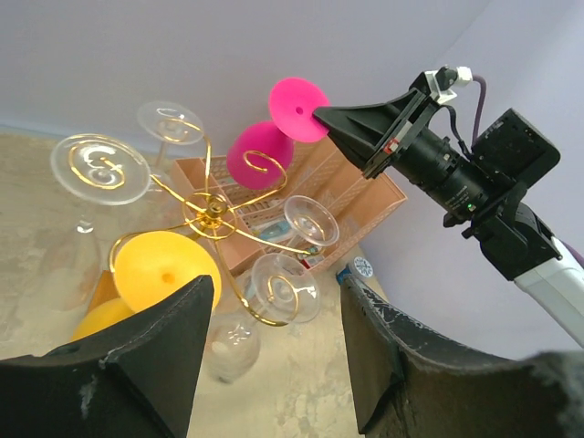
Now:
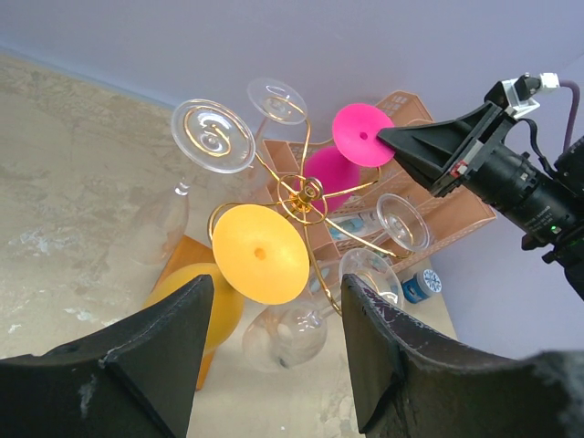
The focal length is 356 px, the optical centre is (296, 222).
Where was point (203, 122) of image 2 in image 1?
[89, 157]
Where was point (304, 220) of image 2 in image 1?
[215, 236]
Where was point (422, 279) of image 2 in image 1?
[353, 267]
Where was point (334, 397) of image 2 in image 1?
[288, 398]
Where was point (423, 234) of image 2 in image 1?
[333, 228]
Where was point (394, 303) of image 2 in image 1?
[311, 298]
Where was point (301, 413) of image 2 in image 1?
[258, 423]
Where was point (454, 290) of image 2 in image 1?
[386, 271]
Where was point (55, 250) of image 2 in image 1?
out of view
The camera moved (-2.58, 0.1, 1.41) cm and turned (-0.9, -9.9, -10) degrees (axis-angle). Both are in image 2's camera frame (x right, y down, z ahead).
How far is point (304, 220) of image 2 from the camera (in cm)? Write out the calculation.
In image 1: (215, 236)
Lens distortion: small
With the camera's turn undone = (215, 236) rotated by (0.9, 9.9, 10) degrees = (277, 221)
Shift in x = 277 − 304 = -27 px
Pixels from centre = 277 − 296 = -19 px
Depth = (focal length × move right − pixels from centre × move ahead) ÷ shift = (356 × (-2.58) − (-19) × 1.41) ÷ (-27) = (-918.48 − (-26.79)) ÷ (-27) = -891.69 ÷ (-27) = 33.0 cm
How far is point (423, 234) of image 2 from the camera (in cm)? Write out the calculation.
In image 1: (333, 228)
Lens distortion: small
With the camera's turn undone = (333, 228) rotated by (0.9, 9.9, 10) degrees = (395, 235)
Shift in x = 395 − 423 = -28 px
Pixels from centre = 395 − 296 = 99 px
Depth = (focal length × move right − pixels from centre × move ahead) ÷ shift = (356 × (-2.58) − 99 × 1.41) ÷ (-28) = (-918.48 − 139.59) ÷ (-28) = -1058.07 ÷ (-28) = 37.8 cm
